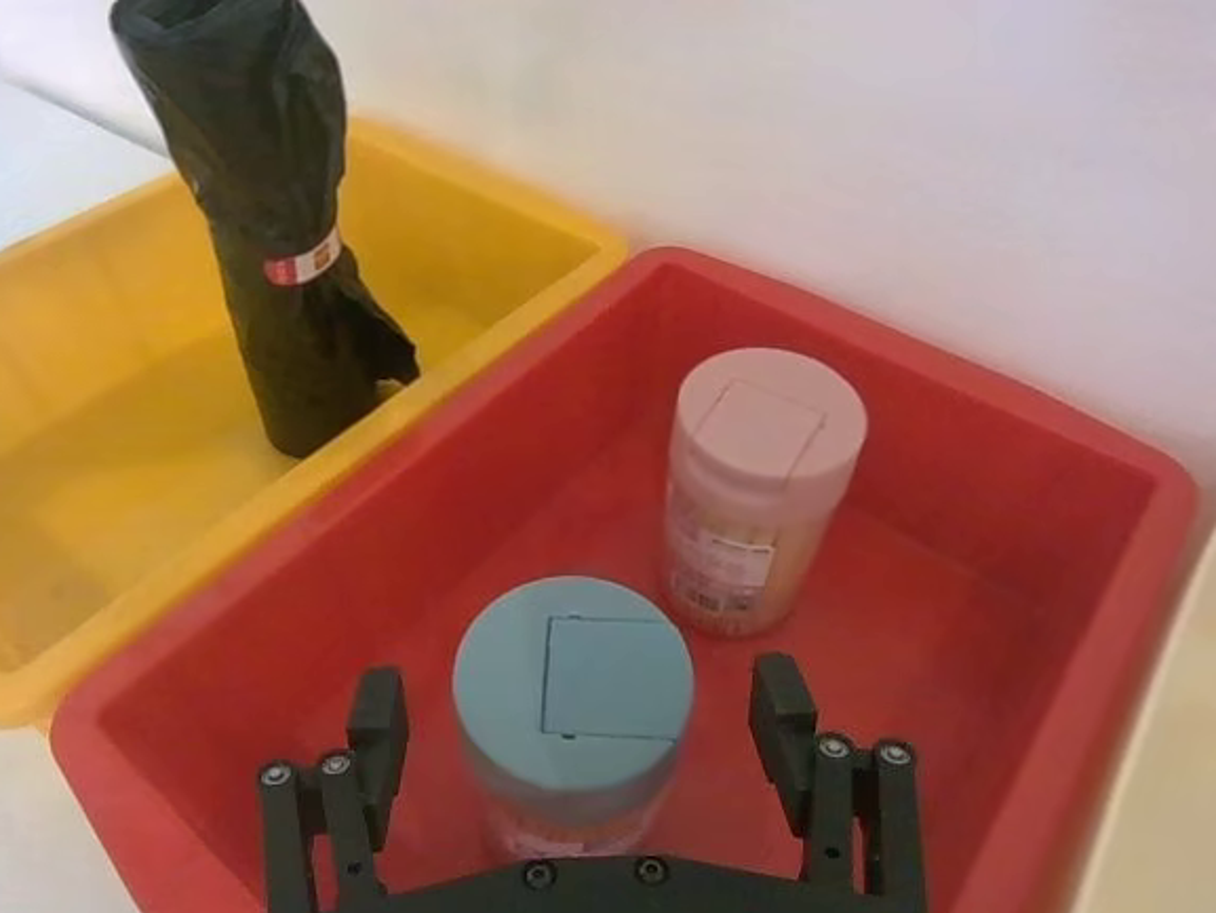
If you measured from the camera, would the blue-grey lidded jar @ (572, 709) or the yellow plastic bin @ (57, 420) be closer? The blue-grey lidded jar.
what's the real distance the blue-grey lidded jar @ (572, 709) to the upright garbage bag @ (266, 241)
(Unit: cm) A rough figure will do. Looks like 17 cm.
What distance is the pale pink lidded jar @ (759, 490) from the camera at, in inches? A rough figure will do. Roughly 8 in.
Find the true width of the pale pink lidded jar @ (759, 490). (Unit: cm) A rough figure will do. 5 cm or so.
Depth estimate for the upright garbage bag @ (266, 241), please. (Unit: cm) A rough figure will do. Around 24 cm.
